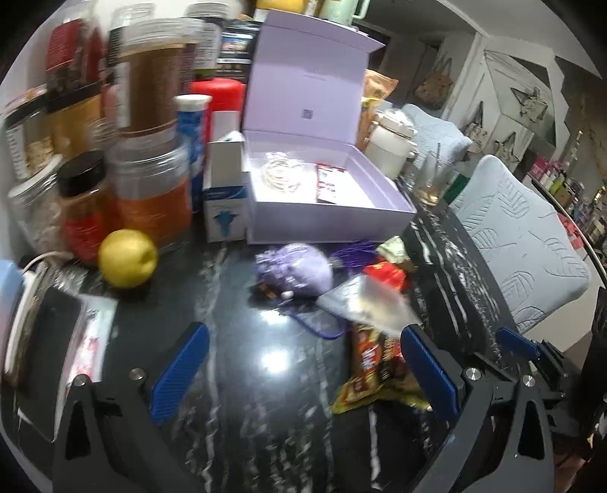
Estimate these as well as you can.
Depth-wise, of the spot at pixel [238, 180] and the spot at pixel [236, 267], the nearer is the spot at pixel [238, 180].
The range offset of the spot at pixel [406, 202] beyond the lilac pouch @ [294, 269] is 10 cm.
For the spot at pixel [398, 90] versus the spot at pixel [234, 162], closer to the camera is the spot at pixel [234, 162].
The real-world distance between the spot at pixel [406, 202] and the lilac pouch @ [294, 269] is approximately 21 cm.
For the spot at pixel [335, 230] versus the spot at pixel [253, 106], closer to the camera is the spot at pixel [335, 230].
